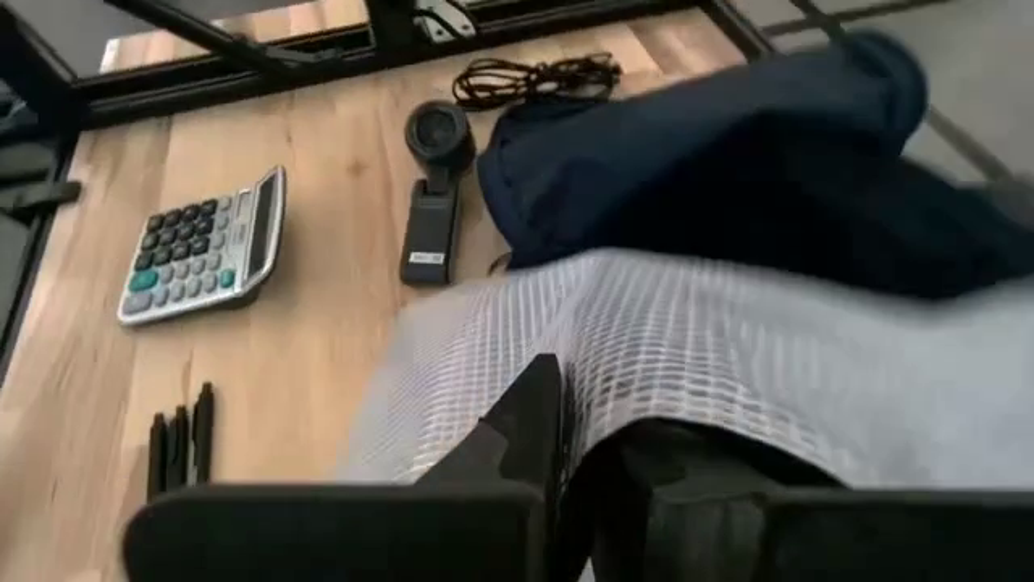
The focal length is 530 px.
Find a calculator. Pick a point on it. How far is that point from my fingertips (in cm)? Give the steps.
Where the fingertips would meet: at (565, 380), depth ≈ 10.9 cm
Calculator: at (210, 241), depth ≈ 43.1 cm
Ahead = object depth - fingertip depth = 43.1 - 10.9 = 32.2 cm
Right of the fingertips ≈ -26.0 cm
Down from the fingertips ≈ -5.9 cm
Straight-line distance = √(ahead² + right² + down²) = √(32.2² + (-26.0)² + (-5.9)²) = 41.8 cm
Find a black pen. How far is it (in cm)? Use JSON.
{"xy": [205, 398], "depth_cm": 37.1}
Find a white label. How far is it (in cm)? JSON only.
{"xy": [417, 257], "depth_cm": 41.0}
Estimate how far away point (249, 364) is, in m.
0.39
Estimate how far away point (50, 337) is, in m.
0.41
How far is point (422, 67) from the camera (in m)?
0.58
